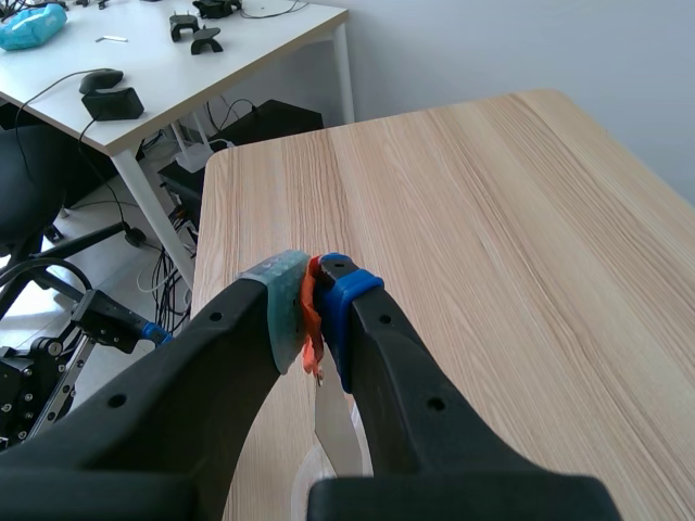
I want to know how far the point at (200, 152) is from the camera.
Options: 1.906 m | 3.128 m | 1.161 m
1.161 m
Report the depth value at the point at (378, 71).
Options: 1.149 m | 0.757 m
1.149 m
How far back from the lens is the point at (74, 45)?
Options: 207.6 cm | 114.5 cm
114.5 cm
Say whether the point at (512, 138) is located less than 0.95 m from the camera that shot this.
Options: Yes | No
Yes
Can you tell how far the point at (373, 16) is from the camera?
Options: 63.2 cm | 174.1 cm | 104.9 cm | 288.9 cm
104.9 cm
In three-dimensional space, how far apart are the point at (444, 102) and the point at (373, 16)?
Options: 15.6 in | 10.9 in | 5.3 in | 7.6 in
10.9 in
